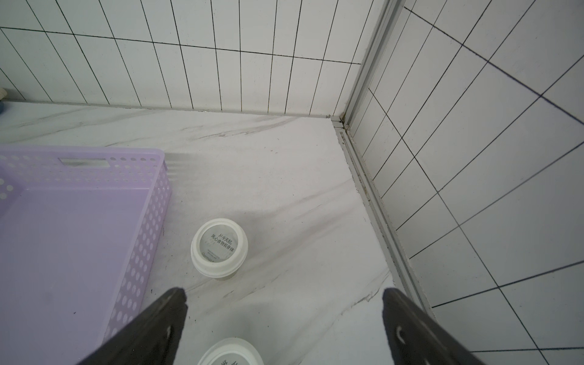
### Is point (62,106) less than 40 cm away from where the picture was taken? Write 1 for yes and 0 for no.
0

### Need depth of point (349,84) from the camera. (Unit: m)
From the lens, point (349,84) is about 0.571 m away.

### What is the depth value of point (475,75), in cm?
Point (475,75) sits 29.5 cm from the camera.

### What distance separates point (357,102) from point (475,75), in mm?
The segment joining point (357,102) and point (475,75) has a length of 308 mm.

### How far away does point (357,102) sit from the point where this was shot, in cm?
Seen from the camera, point (357,102) lies at a depth of 58.7 cm.

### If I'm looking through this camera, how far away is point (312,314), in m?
The range from the camera to point (312,314) is 0.295 m.

